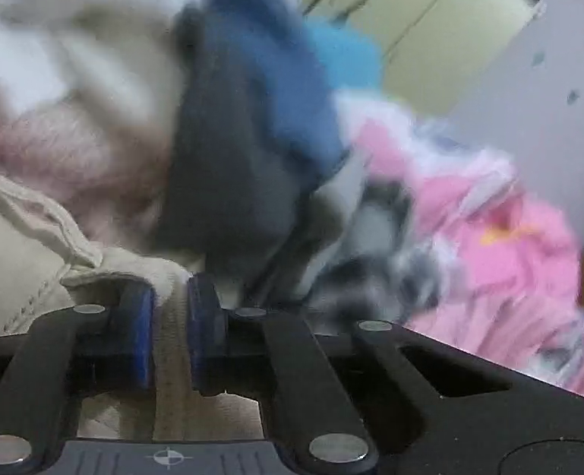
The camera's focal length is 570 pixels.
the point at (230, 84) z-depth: 0.453 m
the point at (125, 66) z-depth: 0.434 m
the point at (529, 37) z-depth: 2.610 m
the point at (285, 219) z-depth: 0.493 m
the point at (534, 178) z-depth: 2.725 m
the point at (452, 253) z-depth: 0.977 m
